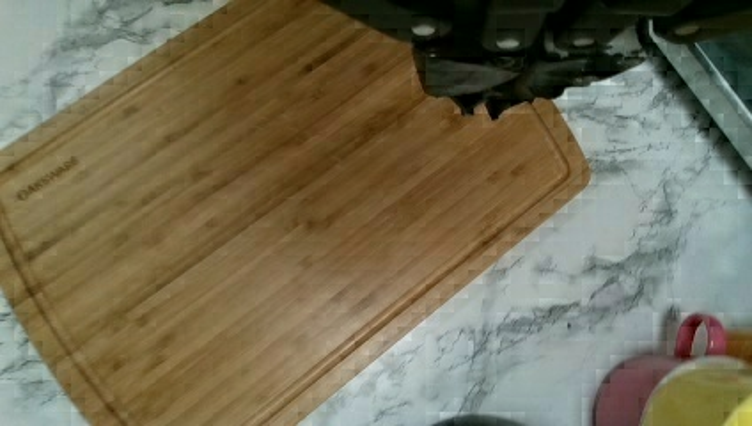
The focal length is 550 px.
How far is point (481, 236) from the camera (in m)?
0.423
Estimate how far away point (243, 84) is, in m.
0.432
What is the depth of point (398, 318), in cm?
41.0
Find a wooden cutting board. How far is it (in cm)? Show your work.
Position in the image: (259, 203)
Edges: (173, 41), (379, 354)
Span in the image = √((379 - 173)² + (354 - 41)²) = 375 px
True span ≈ 29.3 cm
Depth = focal length · true span / span in the image = 550 · 29.3 / 375 = 43.0 cm
